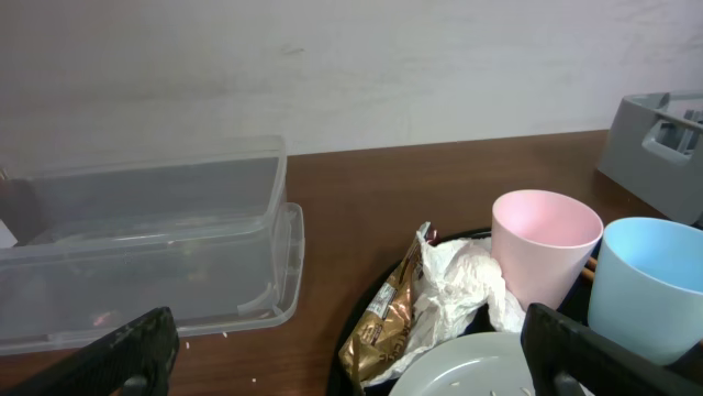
If each object's y is its pixel distance from the top edge of the image, which is nearer zero, the pale-pink cup seen at column 547, row 229 or the light-blue cup seen at column 645, row 309?
(A) the light-blue cup
(B) the pale-pink cup
Answer: B
Is the horizontal gap from the pale-pink cup seen at column 547, row 229 to the right edge bigger than half the image width?
(A) yes
(B) no
Answer: B
Which side edge of the image, left or right, would the light-blue cup seen at column 645, row 309 reach if pushed sideways along the longest route out?
(A) right
(B) left
Answer: B
Suppose a fan blew on the light-blue cup seen at column 645, row 309 from the side that faces away from the centre of the picture. Which way would it get pushed, right or left?
(A) left
(B) right
Answer: A
